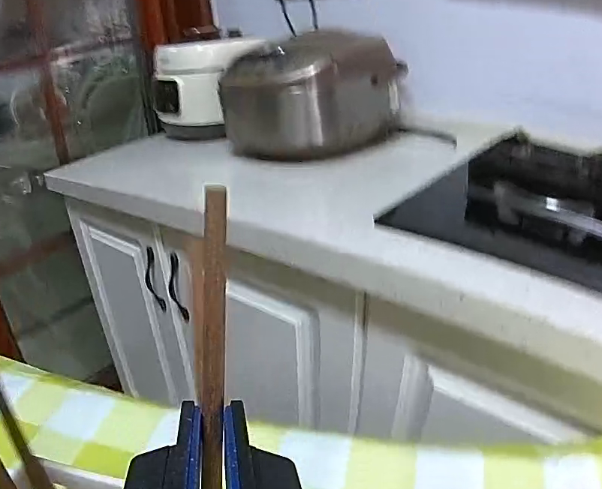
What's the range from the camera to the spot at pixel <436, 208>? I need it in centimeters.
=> Approximately 55.7 cm
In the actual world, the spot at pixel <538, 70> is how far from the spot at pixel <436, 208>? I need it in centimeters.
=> Approximately 48.7 cm
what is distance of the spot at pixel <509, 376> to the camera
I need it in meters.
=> Approximately 0.417 m
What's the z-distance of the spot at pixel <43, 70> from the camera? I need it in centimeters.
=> Approximately 101.2 cm
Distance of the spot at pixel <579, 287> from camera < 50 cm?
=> Yep
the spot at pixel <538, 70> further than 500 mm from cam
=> Yep
